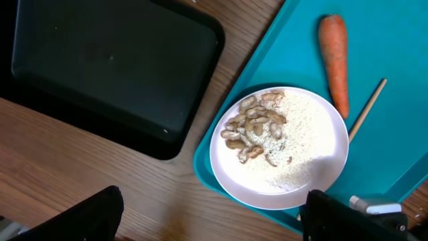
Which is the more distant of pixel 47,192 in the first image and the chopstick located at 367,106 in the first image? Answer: The farther one is pixel 47,192 in the first image.
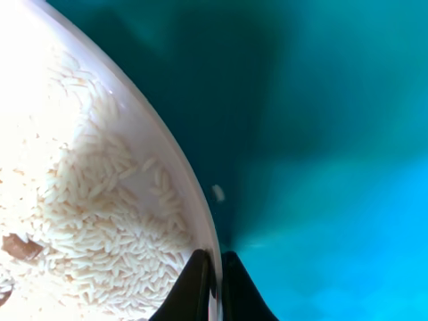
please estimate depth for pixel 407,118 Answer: Its depth is about 3.0 inches.
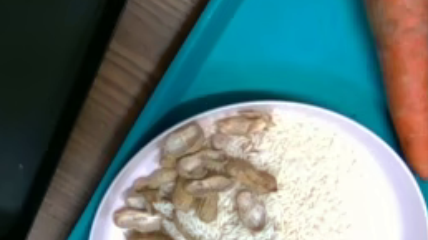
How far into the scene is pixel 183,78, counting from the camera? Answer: It's roughly 11.2 inches from the lens.
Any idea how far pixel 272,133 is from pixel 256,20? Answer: They're about 2.3 inches apart.
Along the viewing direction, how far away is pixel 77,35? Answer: About 10.9 inches from the camera.
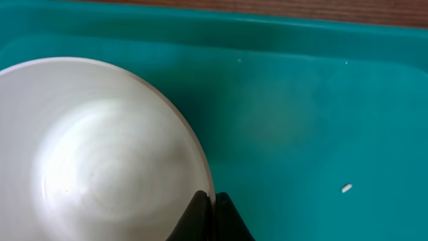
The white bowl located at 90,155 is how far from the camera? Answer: Maybe 4.6 inches.
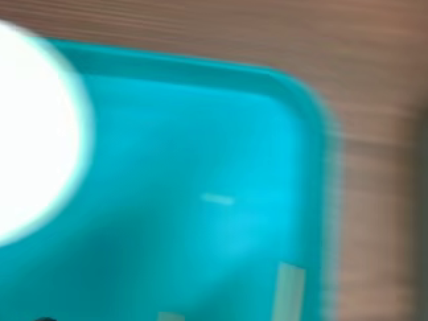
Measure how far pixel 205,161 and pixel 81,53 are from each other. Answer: Roughly 3.9 inches.
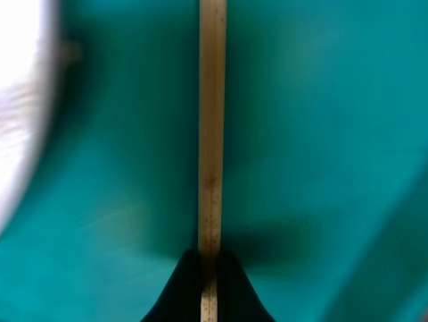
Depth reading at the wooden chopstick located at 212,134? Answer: Maybe 3.3 inches.
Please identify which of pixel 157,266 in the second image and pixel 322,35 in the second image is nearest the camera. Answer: I'd say pixel 322,35 in the second image.
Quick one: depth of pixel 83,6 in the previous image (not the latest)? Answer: It's about 11.9 inches away.
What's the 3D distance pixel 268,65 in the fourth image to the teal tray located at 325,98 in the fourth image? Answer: Around 1.5 inches, point to point.
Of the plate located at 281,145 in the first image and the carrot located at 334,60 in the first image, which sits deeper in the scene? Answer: The plate is deeper.
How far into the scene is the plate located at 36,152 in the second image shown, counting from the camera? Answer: Somewhere near 3.1 inches.
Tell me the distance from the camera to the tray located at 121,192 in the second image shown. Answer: The depth is 3.3 inches.
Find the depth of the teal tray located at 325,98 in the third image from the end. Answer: That's 5.1 inches.
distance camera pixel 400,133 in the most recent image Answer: Around 3.3 inches.
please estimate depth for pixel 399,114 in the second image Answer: Somewhere near 3.0 inches.
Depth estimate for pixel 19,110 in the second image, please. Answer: 3.0 inches.
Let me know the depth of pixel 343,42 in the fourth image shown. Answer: I'd estimate 4.9 inches.
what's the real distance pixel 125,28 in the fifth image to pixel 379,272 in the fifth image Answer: It's about 9.4 inches.
